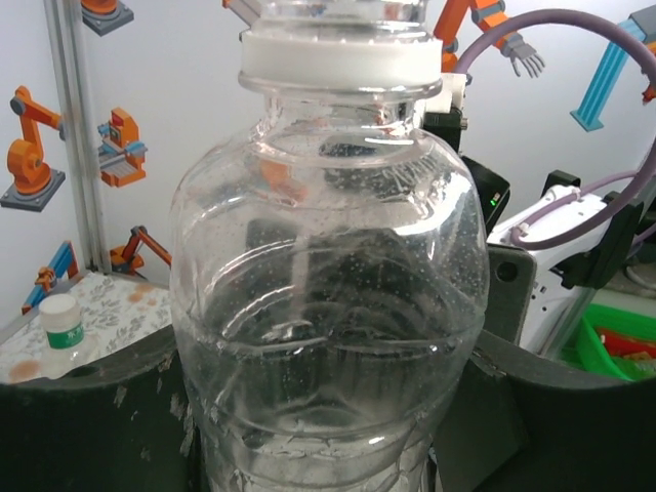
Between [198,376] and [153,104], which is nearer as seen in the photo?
[198,376]

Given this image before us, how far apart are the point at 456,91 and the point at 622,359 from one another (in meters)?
0.865

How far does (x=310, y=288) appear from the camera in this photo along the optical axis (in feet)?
0.273

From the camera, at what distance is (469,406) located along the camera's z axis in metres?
0.090

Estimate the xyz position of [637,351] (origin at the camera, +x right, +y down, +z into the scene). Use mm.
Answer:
(635, 212, 806)

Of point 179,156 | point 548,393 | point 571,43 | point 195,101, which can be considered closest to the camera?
point 548,393

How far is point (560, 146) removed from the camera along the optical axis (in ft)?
2.217

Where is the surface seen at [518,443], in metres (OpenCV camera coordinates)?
(0.034, 0.035, 0.070)

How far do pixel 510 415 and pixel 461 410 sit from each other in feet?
0.080

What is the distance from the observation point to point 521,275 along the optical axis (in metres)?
0.150

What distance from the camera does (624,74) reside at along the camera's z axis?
612 millimetres

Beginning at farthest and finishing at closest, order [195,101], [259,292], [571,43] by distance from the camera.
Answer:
[195,101], [571,43], [259,292]

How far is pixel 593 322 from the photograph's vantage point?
85.5cm

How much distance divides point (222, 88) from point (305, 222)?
0.713m

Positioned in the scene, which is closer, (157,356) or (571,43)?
(157,356)

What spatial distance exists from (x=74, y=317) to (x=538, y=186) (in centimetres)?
75.0

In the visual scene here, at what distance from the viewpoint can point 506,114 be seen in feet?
2.176

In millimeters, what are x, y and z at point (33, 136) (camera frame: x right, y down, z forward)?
(-508, -192, 693)

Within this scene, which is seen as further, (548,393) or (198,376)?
(198,376)

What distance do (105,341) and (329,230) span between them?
0.754 metres

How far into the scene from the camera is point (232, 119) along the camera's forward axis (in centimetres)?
73.8

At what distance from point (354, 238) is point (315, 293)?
0.014m

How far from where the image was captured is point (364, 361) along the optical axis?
0.085m
